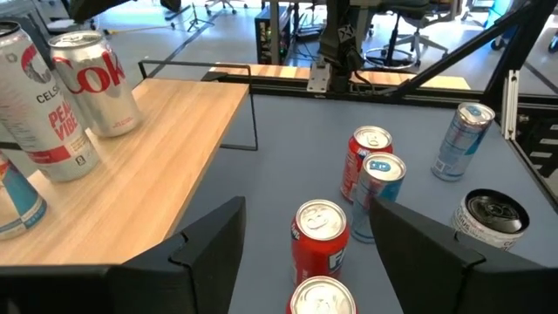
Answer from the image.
Input: Suppose a caption reads 'the blue can at [22, 201] appears on the right side of the red can at [370, 139]'. Is the caption correct? Return JSON.
Output: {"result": "no"}
Input: To get the red can at [370, 139] sliding toward the red-and-white can at [82, 53], which side of it do I hit, left or right, camera view? Return JSON.
Output: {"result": "right"}
Input: If a grayscale depth render shows close things white and distant things black, which would be blacker, the red can at [370, 139] or the blue can at [22, 201]? Return JSON.
Output: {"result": "the red can"}
Input: If this image were displayed normally, would the blue can at [22, 201] show up on the left or right half? Return JSON.
Output: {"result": "left"}
Input: At a constant speed, which of the blue can at [22, 201] or the red can at [370, 139] would the camera reach sooner if heading straight for it? Return JSON.
Output: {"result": "the blue can"}
